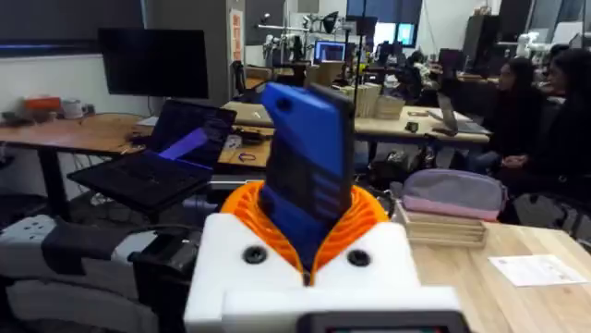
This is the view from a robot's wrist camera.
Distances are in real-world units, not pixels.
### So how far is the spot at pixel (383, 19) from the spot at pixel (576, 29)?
9.3 ft.

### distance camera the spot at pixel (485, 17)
18.8 ft.

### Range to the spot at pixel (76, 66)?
6.6 ft.

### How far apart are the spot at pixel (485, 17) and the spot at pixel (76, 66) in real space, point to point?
20.1 ft.

